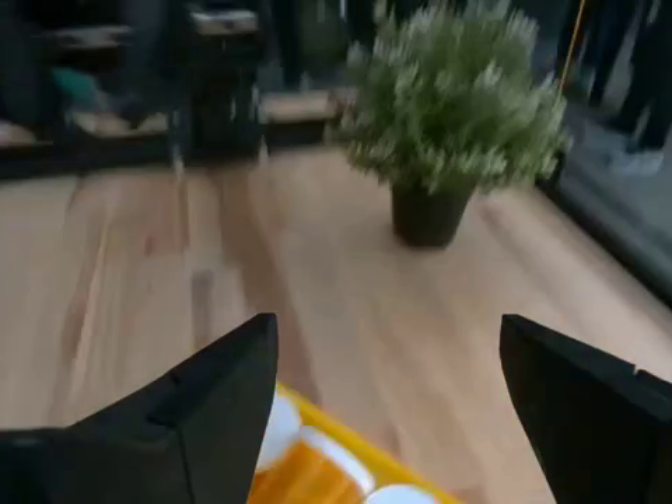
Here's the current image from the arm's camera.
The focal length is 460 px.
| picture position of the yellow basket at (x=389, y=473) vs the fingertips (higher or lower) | lower |
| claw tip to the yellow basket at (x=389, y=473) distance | 0.151 meters |
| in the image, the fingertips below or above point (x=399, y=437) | above |
